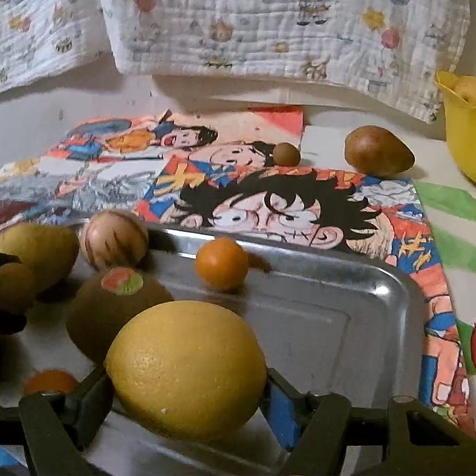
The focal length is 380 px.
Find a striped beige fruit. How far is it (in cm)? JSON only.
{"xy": [113, 239], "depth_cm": 26.0}
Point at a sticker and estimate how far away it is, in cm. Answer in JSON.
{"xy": [120, 280], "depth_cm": 19.6}
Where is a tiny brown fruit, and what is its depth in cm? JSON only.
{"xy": [286, 155], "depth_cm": 37.5}
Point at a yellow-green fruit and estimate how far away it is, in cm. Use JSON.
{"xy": [38, 259], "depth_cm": 25.3}
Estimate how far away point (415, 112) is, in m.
0.383
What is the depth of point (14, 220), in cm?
36.6
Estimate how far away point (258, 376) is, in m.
0.125
